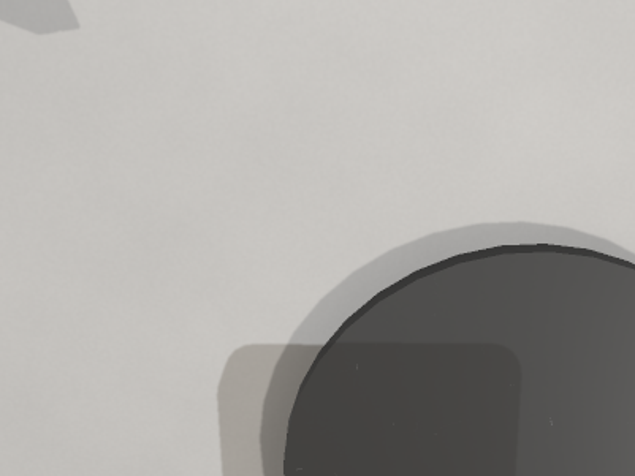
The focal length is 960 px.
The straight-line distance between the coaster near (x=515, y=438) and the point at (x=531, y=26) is 7.6cm.
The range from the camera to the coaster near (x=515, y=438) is 17.8cm.
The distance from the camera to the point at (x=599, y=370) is 17.2cm.
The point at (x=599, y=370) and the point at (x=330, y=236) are 5.5cm apart.
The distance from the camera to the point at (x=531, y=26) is 15.4cm.
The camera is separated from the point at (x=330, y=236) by 16.8cm.
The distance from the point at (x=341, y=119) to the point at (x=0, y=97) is 5.4cm.
